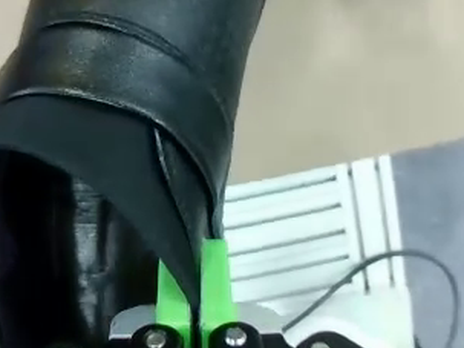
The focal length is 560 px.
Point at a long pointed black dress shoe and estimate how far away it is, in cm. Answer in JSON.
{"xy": [98, 169], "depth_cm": 12.5}
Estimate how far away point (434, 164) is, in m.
1.32
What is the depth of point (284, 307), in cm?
58.8
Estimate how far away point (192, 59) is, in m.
0.15
